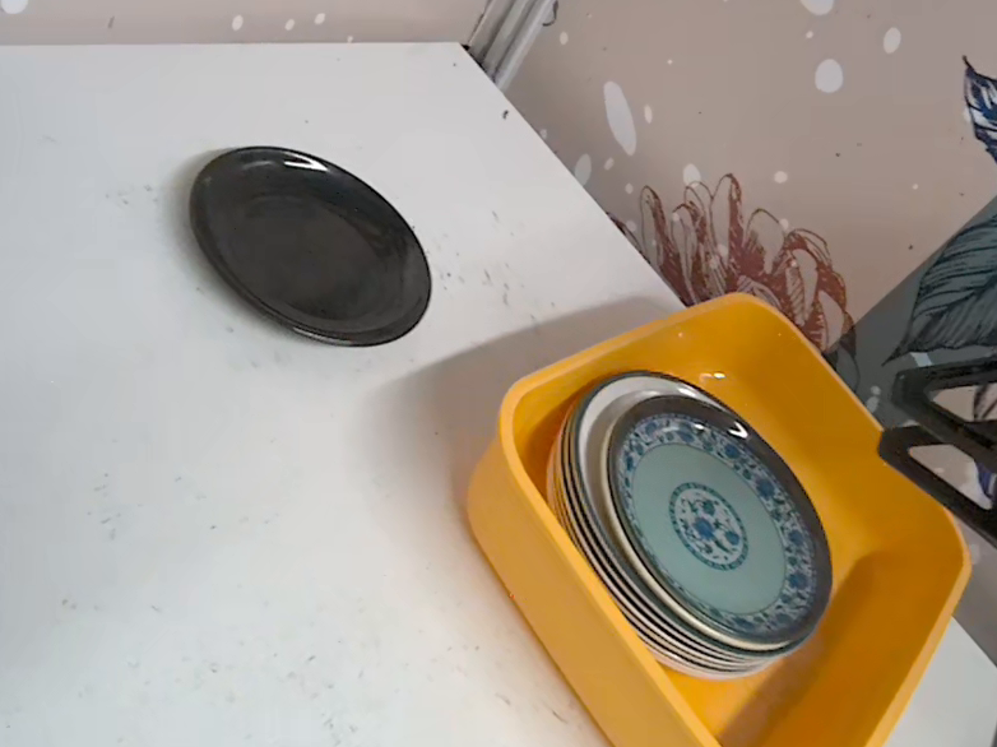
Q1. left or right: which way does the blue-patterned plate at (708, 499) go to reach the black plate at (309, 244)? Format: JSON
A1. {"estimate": "left"}

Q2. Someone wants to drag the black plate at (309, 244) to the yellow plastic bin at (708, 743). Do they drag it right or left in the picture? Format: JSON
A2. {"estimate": "right"}

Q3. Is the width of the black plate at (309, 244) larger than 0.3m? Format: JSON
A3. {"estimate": false}

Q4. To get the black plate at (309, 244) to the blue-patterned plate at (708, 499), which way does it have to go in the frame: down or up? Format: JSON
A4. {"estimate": "down"}

